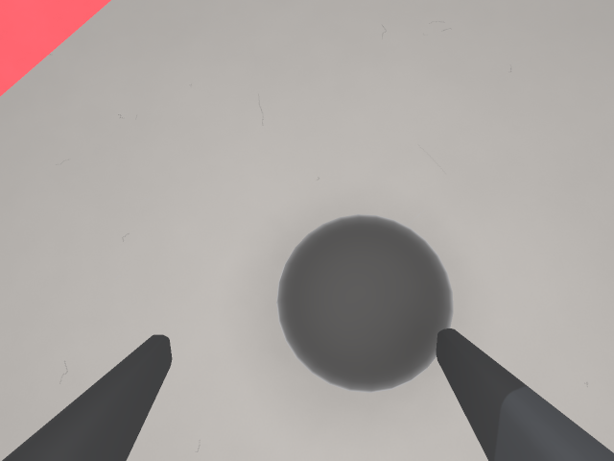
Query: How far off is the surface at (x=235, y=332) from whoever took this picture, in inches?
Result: It's about 7.0 in away.
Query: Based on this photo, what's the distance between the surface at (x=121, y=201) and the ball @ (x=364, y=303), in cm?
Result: About 15.3 cm apart.
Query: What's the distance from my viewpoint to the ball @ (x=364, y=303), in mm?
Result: Roughly 111 mm.
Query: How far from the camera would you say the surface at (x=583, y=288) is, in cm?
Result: Depth: 17.1 cm.
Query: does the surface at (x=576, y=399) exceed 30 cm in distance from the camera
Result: No.
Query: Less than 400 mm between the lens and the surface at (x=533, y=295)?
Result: Yes.
